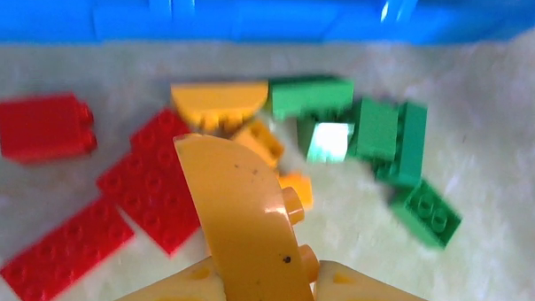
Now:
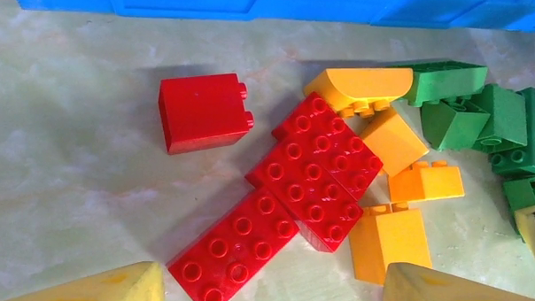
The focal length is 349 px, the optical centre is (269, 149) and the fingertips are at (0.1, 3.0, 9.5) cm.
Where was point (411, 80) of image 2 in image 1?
[265, 95]
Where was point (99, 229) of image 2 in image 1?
out of view
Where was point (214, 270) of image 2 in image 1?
[39, 272]
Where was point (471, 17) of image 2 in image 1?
[346, 32]
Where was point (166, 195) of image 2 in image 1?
[18, 202]
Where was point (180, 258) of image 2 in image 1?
[10, 261]
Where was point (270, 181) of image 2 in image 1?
[108, 191]
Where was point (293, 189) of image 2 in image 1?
[130, 198]
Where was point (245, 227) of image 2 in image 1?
[75, 233]
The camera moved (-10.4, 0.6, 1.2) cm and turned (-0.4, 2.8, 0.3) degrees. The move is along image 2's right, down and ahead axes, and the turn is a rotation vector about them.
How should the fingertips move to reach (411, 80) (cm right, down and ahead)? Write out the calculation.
Match in image 1: (265, 95)
Lens distortion: small
With the camera's turn undone = (265, 95) rotated by (0.4, -2.8, -0.3) degrees = (248, 92)
Shift in x = 248 - 411 = -163 px
Pixels from centre = 248 - 269 = -21 px
Depth = (focal length · move right - pixels from centre · move ahead) / shift = (349 · (-10.4) - (-21) · 1.2) / (-163) = (-3629.6 - (-25.2)) / (-163) = -3604.4 / (-163) = 22.1 cm
Right of the camera = (x - centre x) · depth / focal length = (411 - 269) · 22.1 / 349 = 9.0 cm
Down from the camera = (y - centre y) · depth / focal length = (80 - 149) · 22.1 / 349 = -4.4 cm
Offset = (right, down, depth) - fingertips = (9.0, -4.4, 22.1) - (0.1, 3.0, 9.5) = (8.9, -7.4, 12.6) cm
Between the fingers? no
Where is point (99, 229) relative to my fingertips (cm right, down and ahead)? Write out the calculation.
Match in image 1: out of view, so can't triangulate
Depth by eye ≈ 17.2 cm
Right of the camera = (x - centre x) · depth / focal length = (99 - 269) · 17.2 / 349 = -8.4 cm
Down from the camera = (y - centre y) · depth / focal length = (229 - 149) · 17.2 / 349 = 3.9 cm
Offset = (right, down, depth) - fingertips = (-8.4, 3.9, 17.2) - (0.1, 3.0, 9.5) = (-8.5, 0.9, 7.7) cm
Between the fingers? no
